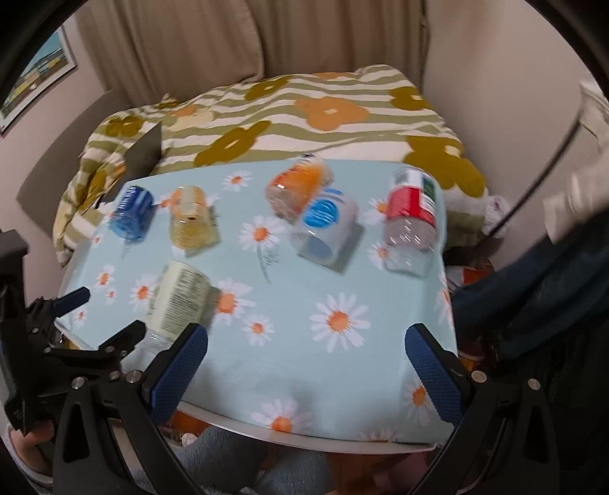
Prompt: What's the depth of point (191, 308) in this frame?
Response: It's about 0.235 m away.

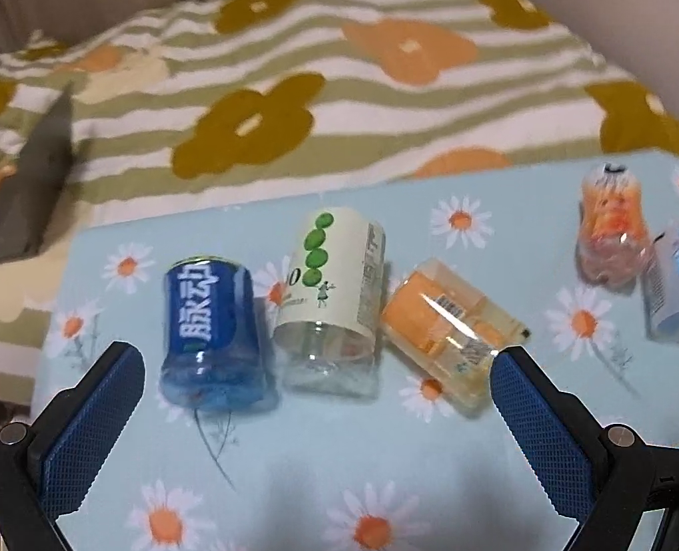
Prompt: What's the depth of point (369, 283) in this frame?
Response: It's about 0.250 m away.

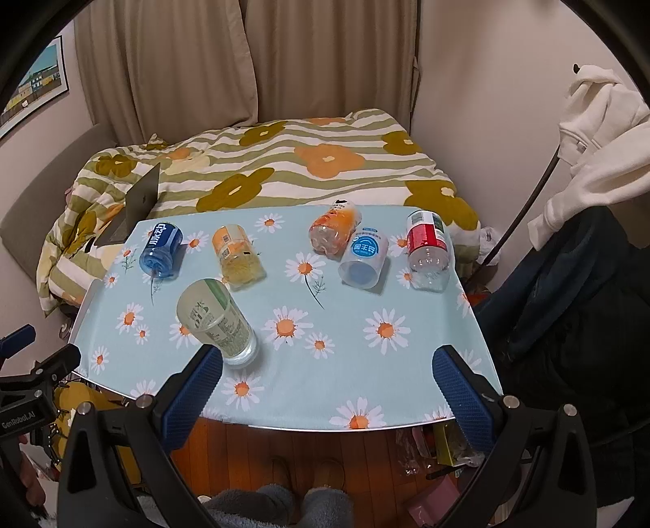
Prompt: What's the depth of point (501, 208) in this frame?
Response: It's about 0.729 m away.

